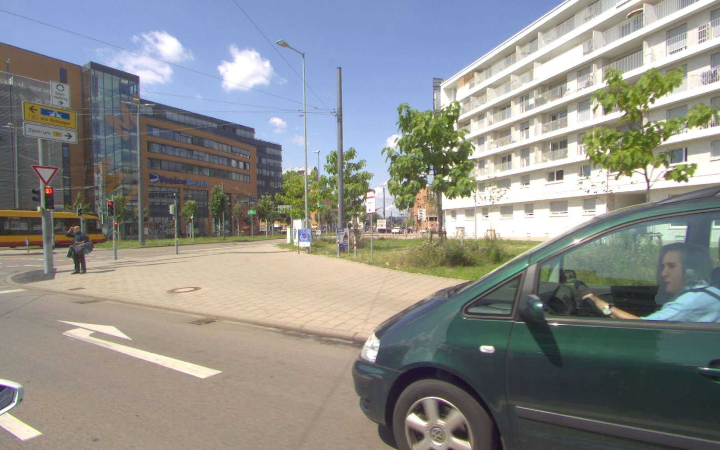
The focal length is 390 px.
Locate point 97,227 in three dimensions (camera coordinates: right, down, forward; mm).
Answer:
(-27863, 310, 41563)

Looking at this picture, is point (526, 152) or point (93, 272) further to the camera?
point (526, 152)

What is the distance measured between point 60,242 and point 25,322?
38.6m

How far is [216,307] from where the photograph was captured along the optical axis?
7.78m

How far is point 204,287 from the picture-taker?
401 inches

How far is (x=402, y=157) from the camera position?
1464 centimetres

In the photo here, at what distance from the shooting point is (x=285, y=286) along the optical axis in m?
9.88

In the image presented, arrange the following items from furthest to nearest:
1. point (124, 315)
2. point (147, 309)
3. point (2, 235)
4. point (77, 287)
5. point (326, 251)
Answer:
1. point (2, 235)
2. point (326, 251)
3. point (77, 287)
4. point (147, 309)
5. point (124, 315)

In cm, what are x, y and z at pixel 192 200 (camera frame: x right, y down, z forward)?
(-2622, -363, 6109)

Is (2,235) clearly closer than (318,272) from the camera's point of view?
No

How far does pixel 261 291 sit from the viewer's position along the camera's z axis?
9237mm

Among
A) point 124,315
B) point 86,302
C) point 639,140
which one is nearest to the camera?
point 124,315

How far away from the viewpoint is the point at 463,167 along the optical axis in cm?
1346

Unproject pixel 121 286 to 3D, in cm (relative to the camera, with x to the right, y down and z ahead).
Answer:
(-658, 164, 1076)

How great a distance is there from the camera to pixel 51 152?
2379 inches

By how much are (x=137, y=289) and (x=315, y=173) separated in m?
22.4

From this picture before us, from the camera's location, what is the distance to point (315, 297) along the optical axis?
328 inches

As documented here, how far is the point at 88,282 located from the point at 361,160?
49.3ft

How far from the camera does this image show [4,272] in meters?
15.7

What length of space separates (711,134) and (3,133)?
79.7 m

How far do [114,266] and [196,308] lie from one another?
36.3ft

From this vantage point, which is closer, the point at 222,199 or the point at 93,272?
the point at 93,272

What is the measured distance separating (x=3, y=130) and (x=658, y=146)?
7585 centimetres
